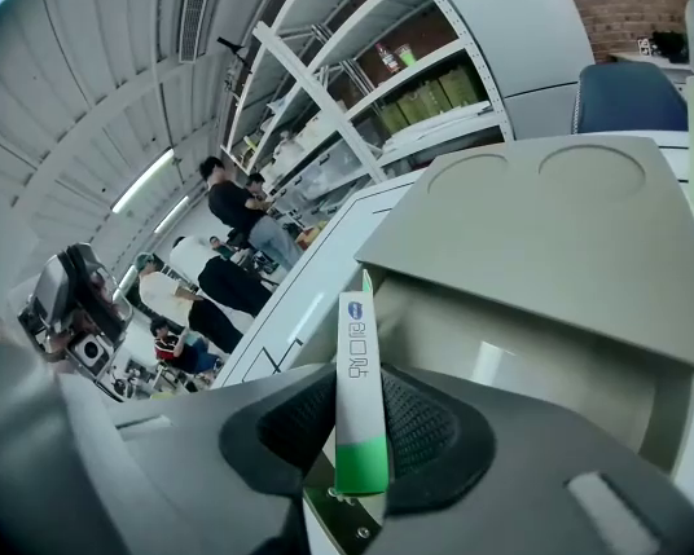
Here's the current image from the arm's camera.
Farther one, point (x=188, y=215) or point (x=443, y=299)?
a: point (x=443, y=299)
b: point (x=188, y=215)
b: point (x=188, y=215)
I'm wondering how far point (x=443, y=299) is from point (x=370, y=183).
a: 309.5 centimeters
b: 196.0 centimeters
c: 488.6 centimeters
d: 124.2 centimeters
b: 196.0 centimeters
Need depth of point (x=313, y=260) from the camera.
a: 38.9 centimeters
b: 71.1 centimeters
a: 38.9 centimeters
